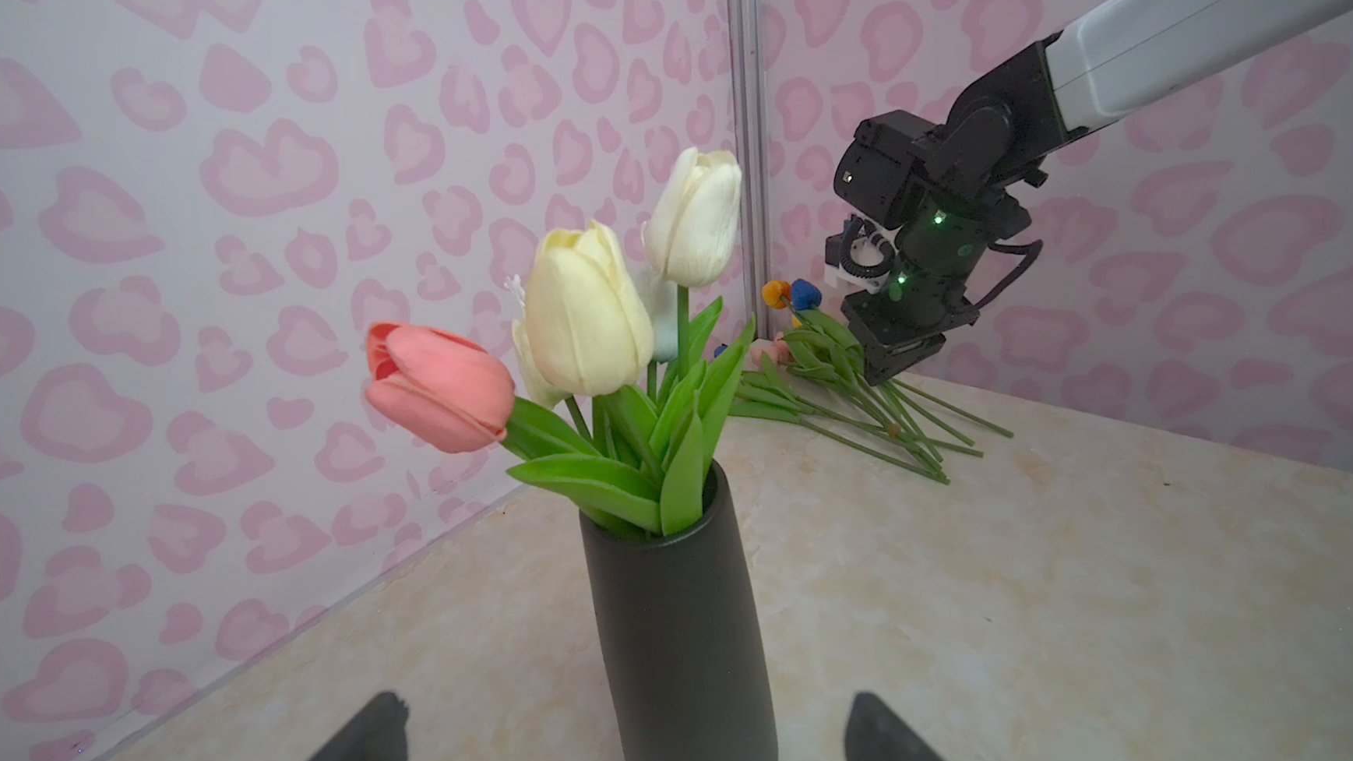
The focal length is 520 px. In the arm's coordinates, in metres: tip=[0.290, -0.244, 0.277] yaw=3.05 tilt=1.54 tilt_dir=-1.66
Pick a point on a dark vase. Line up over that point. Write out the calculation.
Dark vase: at (673, 593)
Spot straight below the gripper: below the picture
Offset right in the picture ~ 0.011 m
Offset up in the picture ~ 0.106 m
Picture right, in the arm's axes = (cos(yaw), sin(yaw)) = (cos(3.05), sin(3.05)) = (-0.996, 0.091)
Picture up, in the arm's axes = (-sin(yaw), cos(yaw)) = (-0.091, -0.996)
Move = offset right * picture right + offset up * picture up = 0.011 * (-0.996, 0.091) + 0.106 * (-0.091, -0.996) = (-0.021, -0.105) m
New position = tip + move = (0.290, -0.244) + (-0.021, -0.105) = (0.269, -0.349) m
Distance to move = sqrt((-0.021)**2 + (-0.105)**2) = 0.107 m
Lined up already (within 0.02 m)? 0.107 >= 0.02, so no
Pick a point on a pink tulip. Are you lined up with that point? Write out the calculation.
Pink tulip: at (445, 389)
Spot straight below the gripper: below the picture
Offset right in the picture ~ -0.042 m
Offset up in the picture ~ 0.076 m
Picture right, in the arm's axes = (cos(yaw), sin(yaw)) = (cos(3.05), sin(3.05)) = (-0.996, 0.091)
Picture up, in the arm's axes = (-sin(yaw), cos(yaw)) = (-0.091, -0.996)
Move = offset right * picture right + offset up * picture up = -0.042 * (-0.996, 0.091) + 0.076 * (-0.091, -0.996) = (0.035, -0.080) m
New position = tip + move = (0.290, -0.244) + (0.035, -0.080) = (0.325, -0.324) m
Distance to move = sqrt(0.035**2 + (-0.080)**2) = 0.087 m
Lined up (within 0.02 m)? 0.087 >= 0.02, so no
